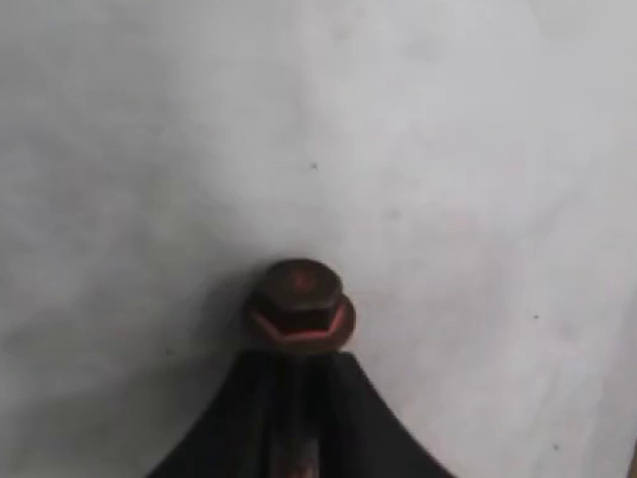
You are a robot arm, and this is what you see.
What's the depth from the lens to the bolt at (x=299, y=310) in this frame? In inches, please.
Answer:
3.9 in
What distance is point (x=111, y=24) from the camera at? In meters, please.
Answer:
0.081 m
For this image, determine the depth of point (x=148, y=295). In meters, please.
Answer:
0.102 m
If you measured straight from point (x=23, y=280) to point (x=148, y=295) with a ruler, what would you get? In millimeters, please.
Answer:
20 mm
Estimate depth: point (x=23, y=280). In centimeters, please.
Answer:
9.0 cm
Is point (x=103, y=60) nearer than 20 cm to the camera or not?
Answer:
Yep
